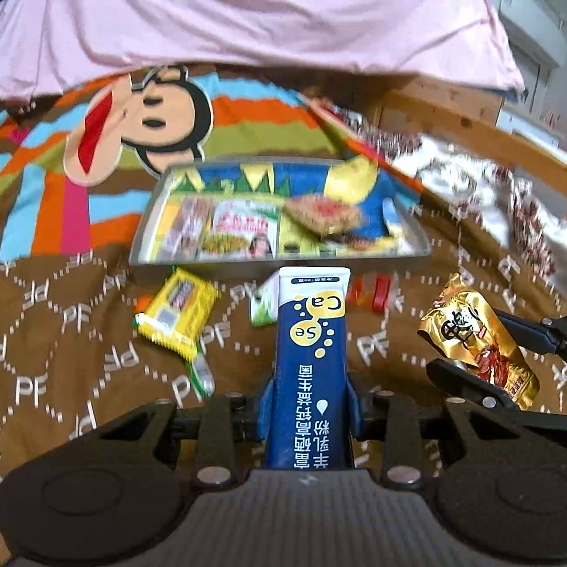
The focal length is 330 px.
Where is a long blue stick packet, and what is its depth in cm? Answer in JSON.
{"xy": [310, 435], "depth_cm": 11.4}
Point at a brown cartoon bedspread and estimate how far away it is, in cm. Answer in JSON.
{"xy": [53, 193], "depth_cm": 33.6}
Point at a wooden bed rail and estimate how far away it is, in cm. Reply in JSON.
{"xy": [421, 117], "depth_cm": 64.7}
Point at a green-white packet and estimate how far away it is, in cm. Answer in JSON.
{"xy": [264, 305], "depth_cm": 30.6}
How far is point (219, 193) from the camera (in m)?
0.464
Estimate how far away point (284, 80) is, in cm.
67.5
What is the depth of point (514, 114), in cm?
50.9
